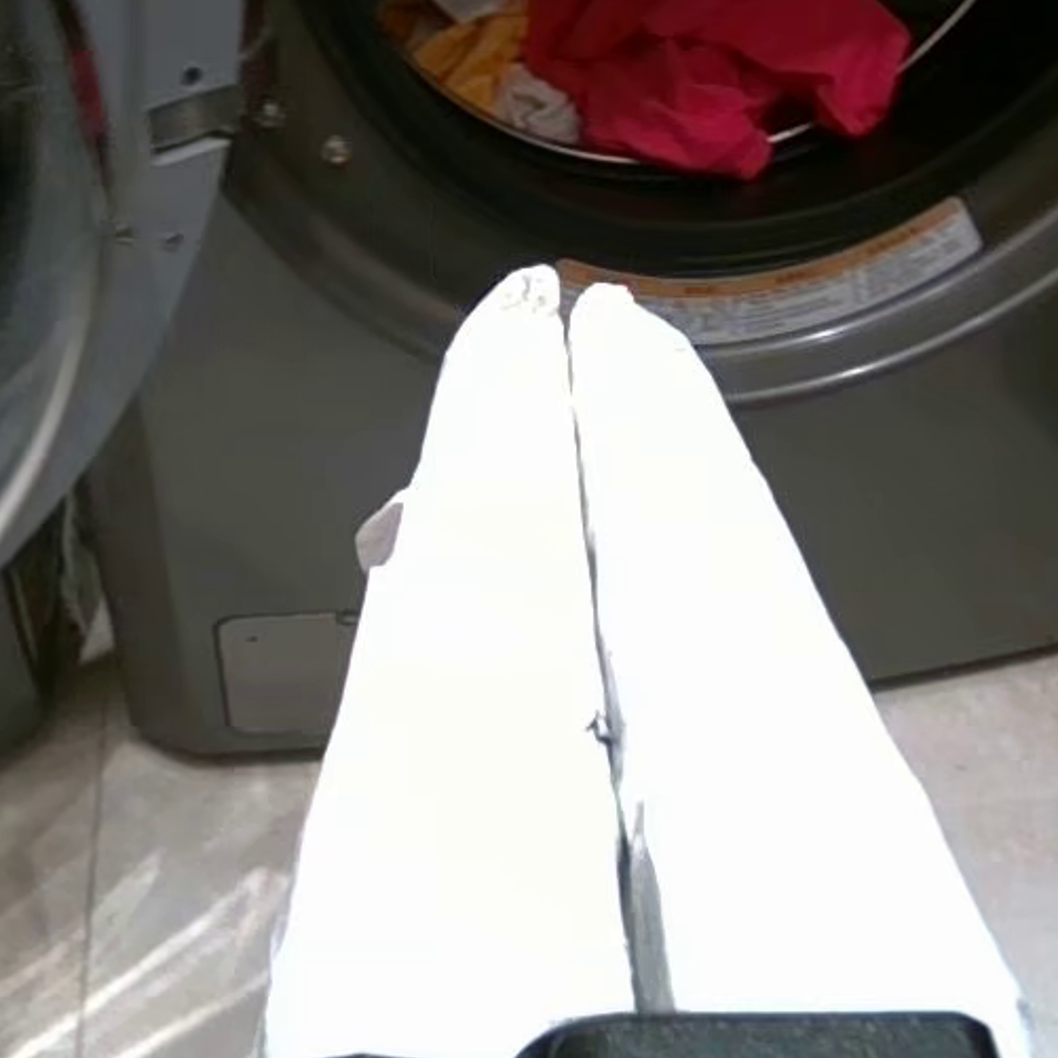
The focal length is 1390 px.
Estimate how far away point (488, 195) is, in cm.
66.0
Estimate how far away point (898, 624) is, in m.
0.88
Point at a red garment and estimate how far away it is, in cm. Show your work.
Location: (685, 39)
Edge pixels: (533, 5), (892, 92)
Size in pixels = sqrt((892 - 533)^2 + (92 - 5)^2) = 369 px
Actual size ≈ 20.8 cm
Distance = focal length * actual size / size in pixels = 1390 * 20.8 / 369 = 78.4 cm
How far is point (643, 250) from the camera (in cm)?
70.3
